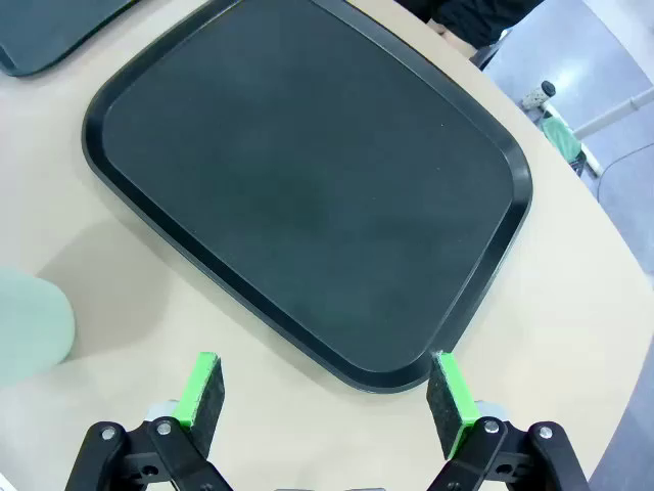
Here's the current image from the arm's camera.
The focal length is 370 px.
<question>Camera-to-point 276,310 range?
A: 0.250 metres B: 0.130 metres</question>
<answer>A</answer>
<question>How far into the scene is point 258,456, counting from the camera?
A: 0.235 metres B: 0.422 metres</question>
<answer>A</answer>
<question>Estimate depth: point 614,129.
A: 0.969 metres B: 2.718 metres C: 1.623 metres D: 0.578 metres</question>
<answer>C</answer>
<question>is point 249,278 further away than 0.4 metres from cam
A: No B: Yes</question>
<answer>A</answer>
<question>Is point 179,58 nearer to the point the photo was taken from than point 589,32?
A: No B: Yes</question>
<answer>B</answer>
